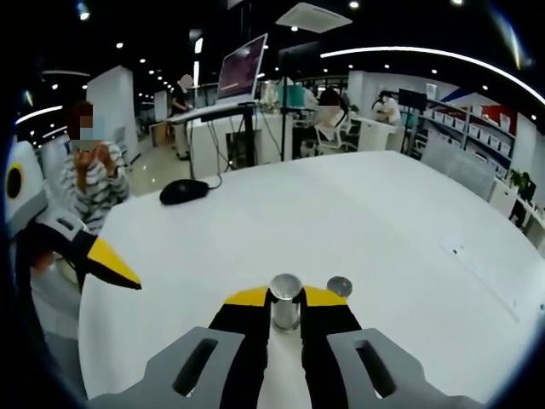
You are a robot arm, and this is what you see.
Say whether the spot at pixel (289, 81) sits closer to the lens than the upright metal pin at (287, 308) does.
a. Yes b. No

b

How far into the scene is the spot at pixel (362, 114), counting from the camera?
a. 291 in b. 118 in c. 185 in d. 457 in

c

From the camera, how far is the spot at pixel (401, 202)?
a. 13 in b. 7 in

a

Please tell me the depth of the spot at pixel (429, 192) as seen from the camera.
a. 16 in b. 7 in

a

